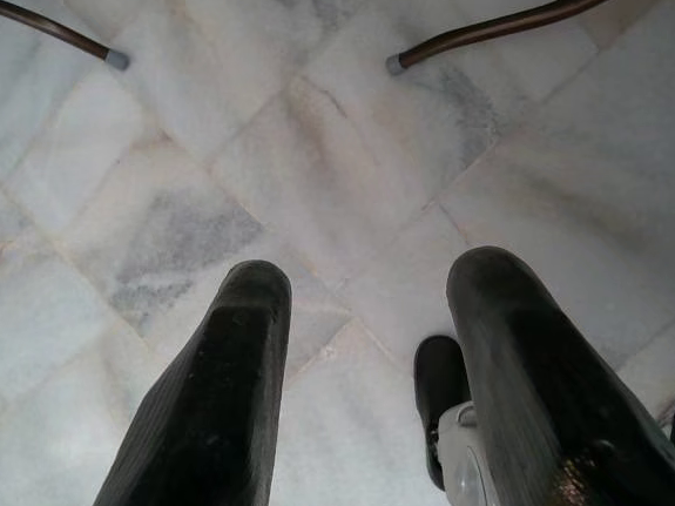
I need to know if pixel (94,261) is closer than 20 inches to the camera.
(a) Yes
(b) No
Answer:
(b)
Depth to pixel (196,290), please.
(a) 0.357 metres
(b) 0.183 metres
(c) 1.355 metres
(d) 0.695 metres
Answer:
(d)
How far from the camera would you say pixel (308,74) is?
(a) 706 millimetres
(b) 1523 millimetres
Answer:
(a)
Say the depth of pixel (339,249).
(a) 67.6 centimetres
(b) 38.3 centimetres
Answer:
(a)
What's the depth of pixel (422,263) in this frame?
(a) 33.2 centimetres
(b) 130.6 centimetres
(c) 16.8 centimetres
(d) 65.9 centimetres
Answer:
(d)
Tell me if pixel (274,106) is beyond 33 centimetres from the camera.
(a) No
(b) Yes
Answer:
(b)
